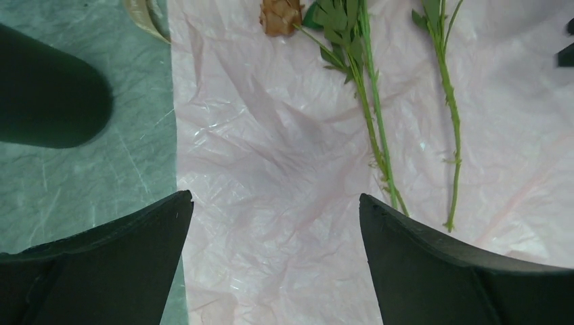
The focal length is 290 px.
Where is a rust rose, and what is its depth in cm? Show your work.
Pixel: (279, 16)
Edge pixels: (259, 18), (301, 18)
Apparent size = 301 - 259 = 42 px
Real size: about 4.4 cm
Depth = focal length * real size / apparent size = 290 * 4.4 / 42 = 30.4 cm
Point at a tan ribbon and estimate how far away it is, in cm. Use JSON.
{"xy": [142, 17], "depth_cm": 31.4}
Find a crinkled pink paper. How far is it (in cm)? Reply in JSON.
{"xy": [275, 172], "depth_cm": 33.0}
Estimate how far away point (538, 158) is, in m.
0.36
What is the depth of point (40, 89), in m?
0.23
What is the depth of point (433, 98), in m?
0.35
